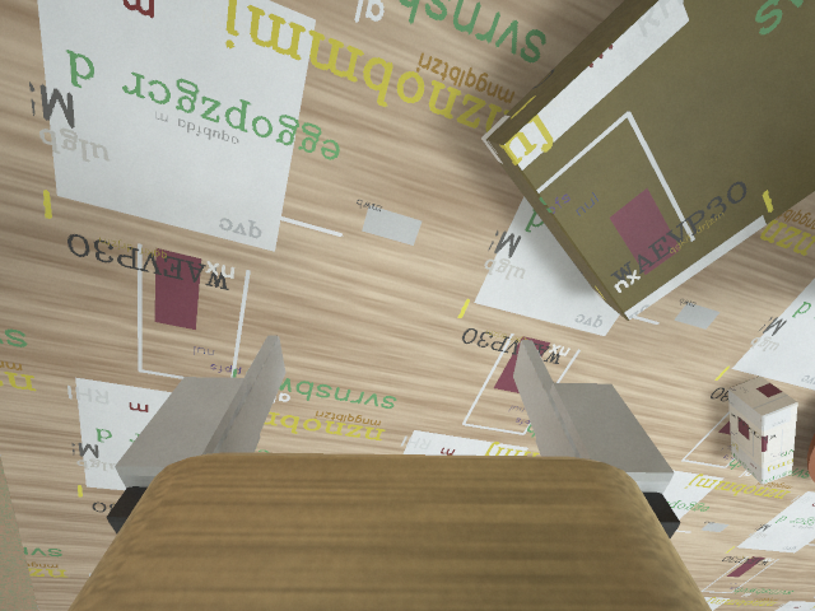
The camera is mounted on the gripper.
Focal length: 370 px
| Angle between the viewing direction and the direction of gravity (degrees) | 30 |
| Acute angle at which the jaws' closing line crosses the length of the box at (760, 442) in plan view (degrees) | 61 |
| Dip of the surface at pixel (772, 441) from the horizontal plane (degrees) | 0 |
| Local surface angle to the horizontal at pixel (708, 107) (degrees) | 0 |
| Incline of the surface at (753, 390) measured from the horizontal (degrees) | 90 |
